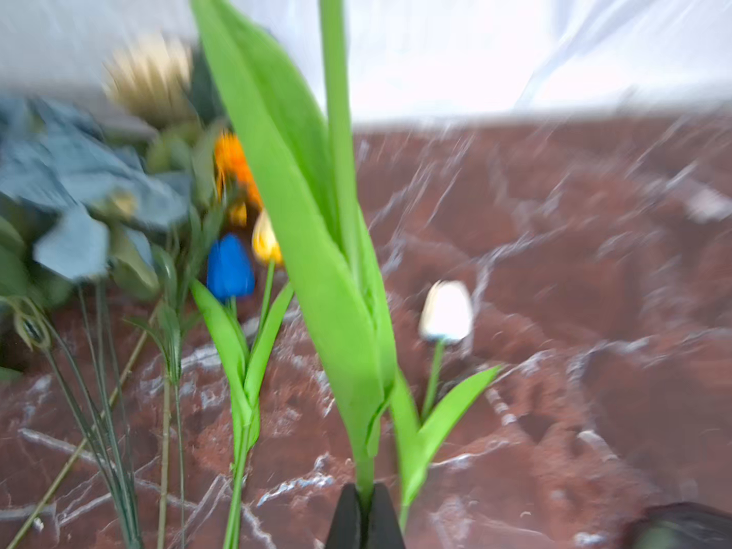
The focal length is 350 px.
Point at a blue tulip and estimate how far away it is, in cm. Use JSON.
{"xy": [230, 269], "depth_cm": 25.7}
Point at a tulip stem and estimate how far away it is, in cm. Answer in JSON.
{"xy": [439, 348], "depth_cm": 28.0}
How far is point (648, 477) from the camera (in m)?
0.264
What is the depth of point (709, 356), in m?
0.290
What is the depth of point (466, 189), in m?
0.320
